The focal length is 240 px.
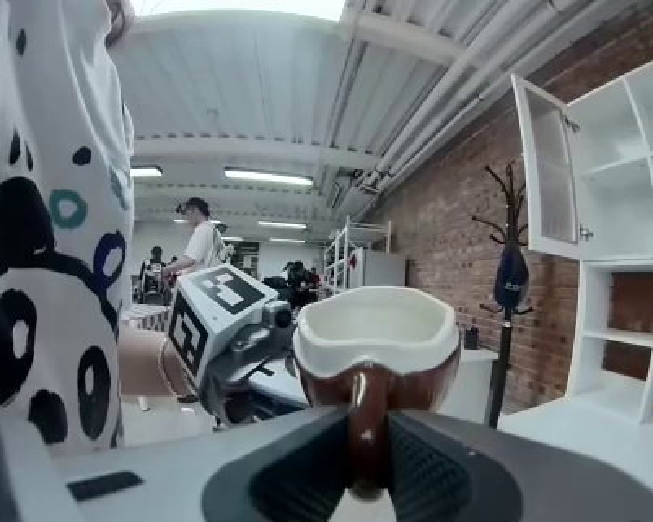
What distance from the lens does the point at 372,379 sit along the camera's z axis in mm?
97

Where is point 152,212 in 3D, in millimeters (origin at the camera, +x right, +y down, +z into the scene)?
(-3681, -1065, 4757)

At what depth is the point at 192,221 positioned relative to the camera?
2.219 meters

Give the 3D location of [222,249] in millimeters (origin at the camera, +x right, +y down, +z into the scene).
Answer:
(-996, -117, 2316)

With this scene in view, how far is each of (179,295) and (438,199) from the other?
2507mm

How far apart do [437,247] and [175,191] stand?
4.794m

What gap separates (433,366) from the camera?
100mm

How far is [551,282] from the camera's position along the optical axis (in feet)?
3.151

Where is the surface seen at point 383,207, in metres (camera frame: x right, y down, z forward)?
(0.937, -0.913, 4.005)

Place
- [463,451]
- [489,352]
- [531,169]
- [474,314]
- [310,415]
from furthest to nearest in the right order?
1. [474,314]
2. [489,352]
3. [531,169]
4. [310,415]
5. [463,451]

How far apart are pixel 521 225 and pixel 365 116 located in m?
2.162

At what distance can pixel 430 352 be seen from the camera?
102 mm

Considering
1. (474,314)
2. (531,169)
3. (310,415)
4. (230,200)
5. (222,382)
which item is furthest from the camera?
(230,200)

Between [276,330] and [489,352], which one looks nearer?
[276,330]

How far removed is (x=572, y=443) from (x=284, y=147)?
3.811 meters

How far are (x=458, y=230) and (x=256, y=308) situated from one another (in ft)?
6.836

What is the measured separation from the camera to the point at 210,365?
171mm

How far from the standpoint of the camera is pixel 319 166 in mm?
3794

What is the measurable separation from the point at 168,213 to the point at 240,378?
5.853 m

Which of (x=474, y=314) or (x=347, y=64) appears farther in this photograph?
(x=347, y=64)

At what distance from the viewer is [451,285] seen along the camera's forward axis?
1929mm

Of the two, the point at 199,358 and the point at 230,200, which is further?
the point at 230,200

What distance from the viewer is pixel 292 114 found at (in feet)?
8.803
